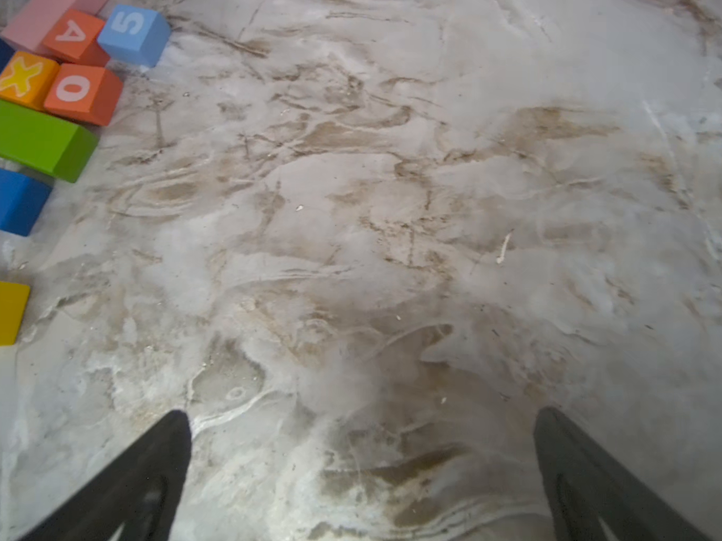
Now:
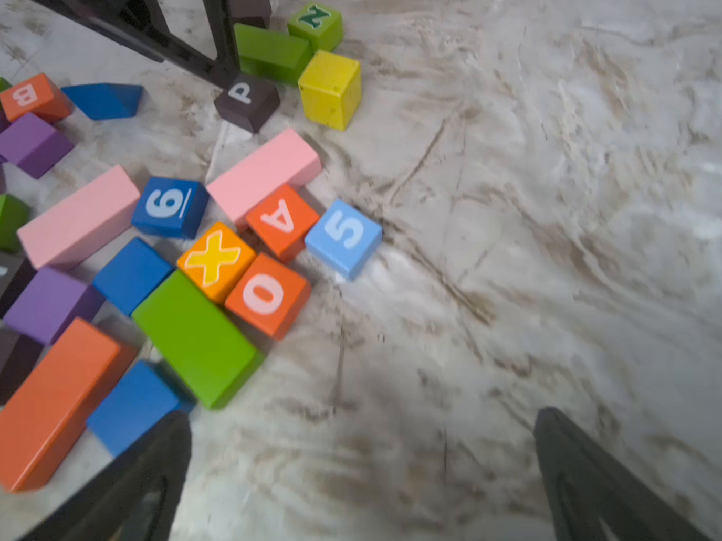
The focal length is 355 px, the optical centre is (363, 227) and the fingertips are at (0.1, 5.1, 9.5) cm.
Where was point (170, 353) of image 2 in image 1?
[9, 151]
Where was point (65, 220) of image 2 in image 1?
out of view
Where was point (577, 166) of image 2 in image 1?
out of view
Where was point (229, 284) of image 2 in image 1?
[42, 91]
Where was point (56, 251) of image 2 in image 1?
out of view
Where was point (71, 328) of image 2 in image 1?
out of view
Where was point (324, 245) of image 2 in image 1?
[114, 39]
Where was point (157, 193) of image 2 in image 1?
out of view
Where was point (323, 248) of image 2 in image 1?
[114, 42]
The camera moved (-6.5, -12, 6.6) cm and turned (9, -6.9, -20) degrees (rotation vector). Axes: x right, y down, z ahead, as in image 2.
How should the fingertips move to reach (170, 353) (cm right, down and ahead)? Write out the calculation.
Same point in image 1: (9, 151)
Lens distortion: small
Without the rotation = (9, 151) rotated by (-9, 6.9, 20) degrees = (127, 118)
Shift in y = 118 - 353 = -235 px
Pixels from centre = 118 - 227 = -109 px
Depth = (focal length × move down - pixels from centre × move ahead) / shift = (355 × (-12) - (-109) × 6.6) / (-235) = (-4260 - (-719.4)) / (-235) = -3540.6 / (-235) = 15.1 cm
Right of the camera ≈ -8.2 cm
Down from the camera ≈ 5.0 cm
Offset = (right, down, depth) - fingertips = (-8.2, 5.0, 15.1) - (0.1, 5.1, 9.5) = (-8.3, -0.1, 5.6) cm
Would the fingertips close on that exact spot? no
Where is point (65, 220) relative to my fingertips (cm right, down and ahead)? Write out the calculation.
Same point in image 1: out of view, so can't triangulate
Depth ≈ 19.1 cm
Right of the camera = (x - centre x) × depth / focal length = (65 - 363) × 19.1 / 355 = -16.0 cm
Down from the camera = (y - centre y) × depth / focal length = (220 - 227) × 19.1 / 355 = -0.4 cm
Offset = (right, down, depth) - fingertips = (-16.0, -0.4, 19.1) - (0.1, 5.1, 9.5) = (-16.1, -5.5, 9.6) cm
Would the fingertips close on that exact spot? no
